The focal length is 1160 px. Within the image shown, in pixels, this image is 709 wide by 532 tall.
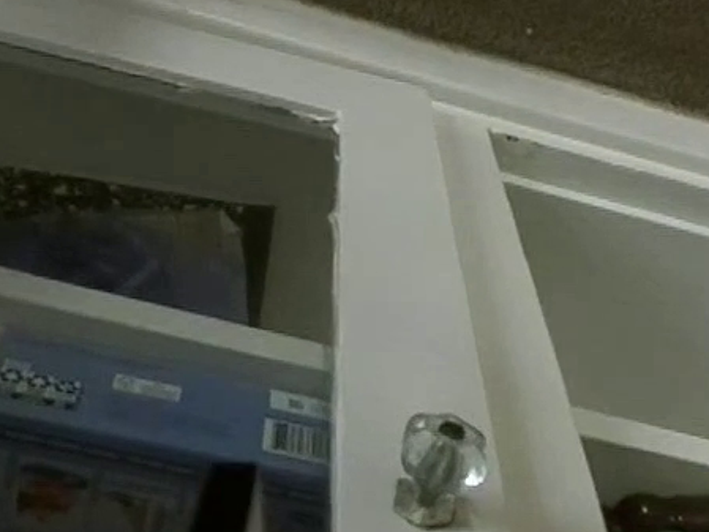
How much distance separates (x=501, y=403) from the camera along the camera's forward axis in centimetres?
47.3

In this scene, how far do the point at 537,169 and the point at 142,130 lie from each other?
0.264 m

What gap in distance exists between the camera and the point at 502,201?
656mm

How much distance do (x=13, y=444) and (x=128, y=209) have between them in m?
0.311

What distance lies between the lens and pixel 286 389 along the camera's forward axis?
0.511 metres

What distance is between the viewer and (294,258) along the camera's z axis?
76.4cm

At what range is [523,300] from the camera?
55.9 centimetres

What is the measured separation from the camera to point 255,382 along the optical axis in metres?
0.511

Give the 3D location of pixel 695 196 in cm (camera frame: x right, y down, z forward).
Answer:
(23.5, -4.7, 80.4)

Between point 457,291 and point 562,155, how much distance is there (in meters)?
0.302

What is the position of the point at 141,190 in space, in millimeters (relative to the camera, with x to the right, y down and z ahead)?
(-135, -47, 742)

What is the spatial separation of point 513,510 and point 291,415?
0.390 feet

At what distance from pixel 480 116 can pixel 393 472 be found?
1.430 ft

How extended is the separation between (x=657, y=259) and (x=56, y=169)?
0.413 meters

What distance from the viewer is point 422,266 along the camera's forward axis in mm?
531

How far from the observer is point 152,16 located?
77.5 centimetres

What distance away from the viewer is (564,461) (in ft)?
1.472

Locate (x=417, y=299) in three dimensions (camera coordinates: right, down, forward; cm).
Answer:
(2.8, 1.5, 50.5)
